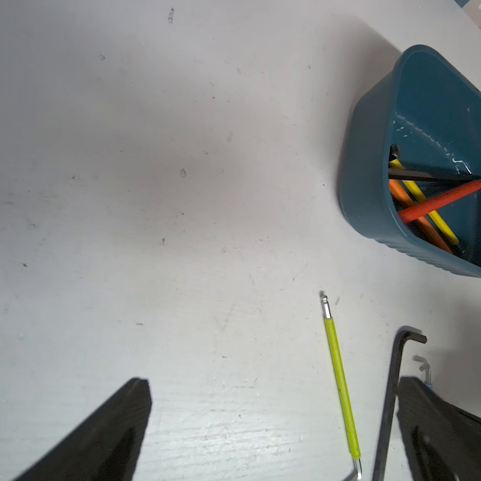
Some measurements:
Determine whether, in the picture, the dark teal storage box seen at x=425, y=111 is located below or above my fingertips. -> above
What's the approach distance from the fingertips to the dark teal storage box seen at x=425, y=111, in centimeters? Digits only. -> 24
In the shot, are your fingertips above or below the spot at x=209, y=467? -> above
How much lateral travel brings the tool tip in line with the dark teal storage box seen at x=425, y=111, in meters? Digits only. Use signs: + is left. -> -0.16
